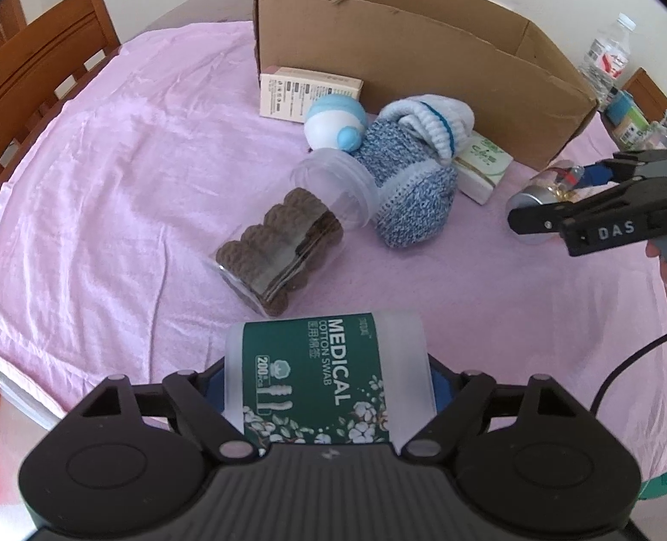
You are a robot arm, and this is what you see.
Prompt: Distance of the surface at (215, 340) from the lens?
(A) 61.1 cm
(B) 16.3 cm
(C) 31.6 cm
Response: (B)

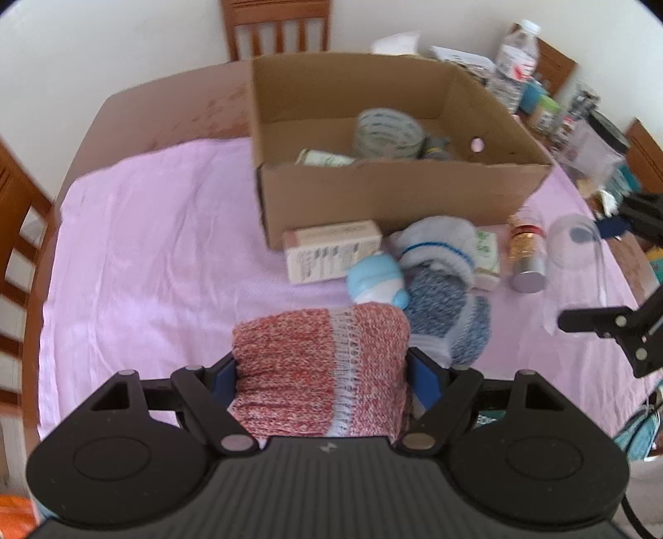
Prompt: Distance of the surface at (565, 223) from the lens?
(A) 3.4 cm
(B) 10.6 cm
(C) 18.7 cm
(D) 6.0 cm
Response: (C)

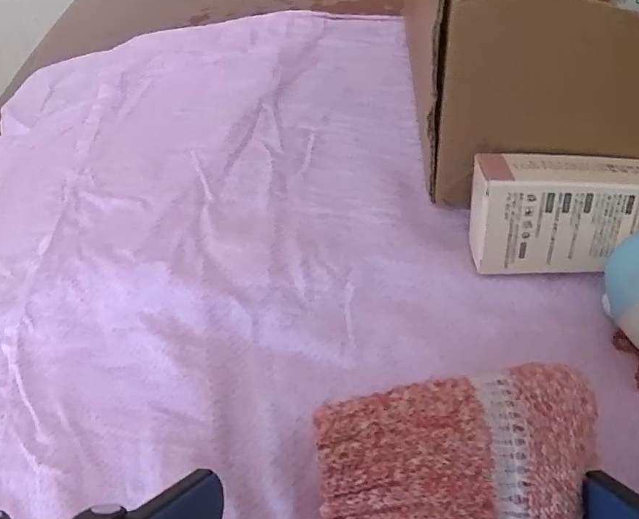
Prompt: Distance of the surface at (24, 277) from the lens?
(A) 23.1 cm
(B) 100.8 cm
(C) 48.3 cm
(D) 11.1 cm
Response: (A)

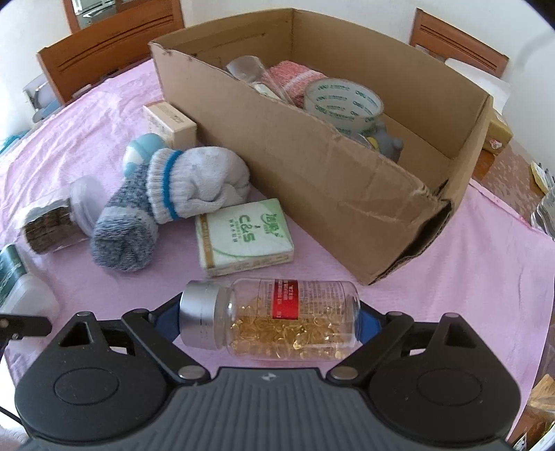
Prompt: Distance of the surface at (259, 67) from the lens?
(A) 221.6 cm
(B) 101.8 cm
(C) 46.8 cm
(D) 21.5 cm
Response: (D)

